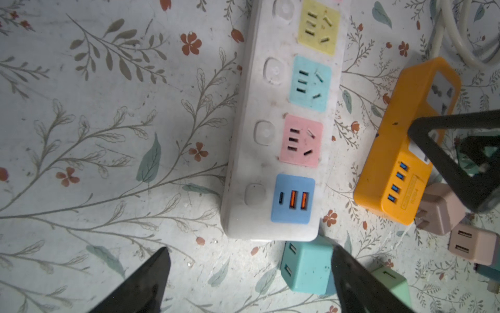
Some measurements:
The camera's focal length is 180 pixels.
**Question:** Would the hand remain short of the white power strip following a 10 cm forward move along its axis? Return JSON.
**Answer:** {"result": false}

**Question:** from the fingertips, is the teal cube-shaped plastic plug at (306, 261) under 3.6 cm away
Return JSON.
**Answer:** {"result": false}

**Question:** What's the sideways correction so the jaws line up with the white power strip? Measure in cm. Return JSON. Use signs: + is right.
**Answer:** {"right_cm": 2.0}

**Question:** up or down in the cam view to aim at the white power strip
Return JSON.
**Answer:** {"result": "up"}

